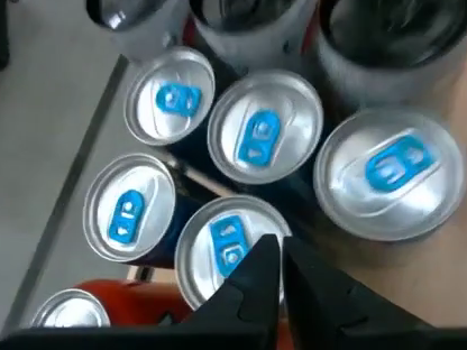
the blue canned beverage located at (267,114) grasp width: 4.9 cm.
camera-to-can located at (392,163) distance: 13.2 cm.
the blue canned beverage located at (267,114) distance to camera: 15.5 cm.
